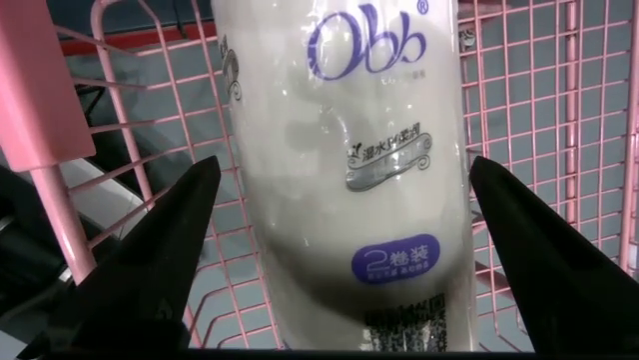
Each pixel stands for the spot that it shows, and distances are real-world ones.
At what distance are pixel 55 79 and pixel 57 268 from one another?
700 millimetres

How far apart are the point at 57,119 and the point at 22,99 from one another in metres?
0.012

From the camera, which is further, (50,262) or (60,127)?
(50,262)

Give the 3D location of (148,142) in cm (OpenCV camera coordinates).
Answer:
(-40.3, -8.8, 79.9)

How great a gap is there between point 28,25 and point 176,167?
2.476ft

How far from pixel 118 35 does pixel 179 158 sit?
29.0 cm

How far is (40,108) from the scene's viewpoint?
0.111 m

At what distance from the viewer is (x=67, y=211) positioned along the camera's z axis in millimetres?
118

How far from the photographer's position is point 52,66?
120 mm

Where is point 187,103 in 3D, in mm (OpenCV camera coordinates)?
(-304, -179, 785)

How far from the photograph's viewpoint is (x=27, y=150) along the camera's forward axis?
0.109 metres

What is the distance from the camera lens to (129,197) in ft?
1.966

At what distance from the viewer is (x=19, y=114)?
0.107 m

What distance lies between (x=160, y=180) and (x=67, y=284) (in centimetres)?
28.6

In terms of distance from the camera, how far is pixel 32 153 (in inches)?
4.31

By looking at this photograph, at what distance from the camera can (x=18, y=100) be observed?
106mm

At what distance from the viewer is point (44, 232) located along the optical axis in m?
0.614

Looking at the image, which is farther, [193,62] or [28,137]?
[193,62]

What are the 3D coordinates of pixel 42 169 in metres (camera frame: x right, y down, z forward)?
(-0.093, -0.003, 0.113)

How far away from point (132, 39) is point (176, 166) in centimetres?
29.4
